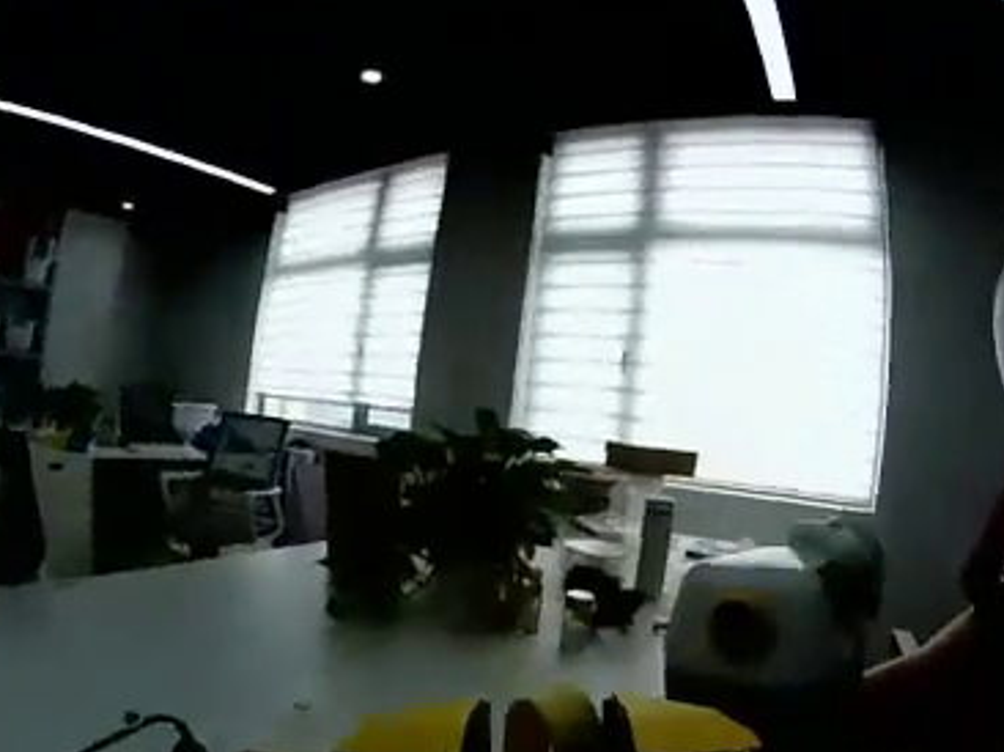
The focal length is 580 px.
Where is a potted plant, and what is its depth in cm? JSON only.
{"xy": [484, 492], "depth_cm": 96.2}
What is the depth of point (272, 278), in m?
3.757
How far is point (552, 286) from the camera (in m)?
2.770
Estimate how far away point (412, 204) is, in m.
3.193
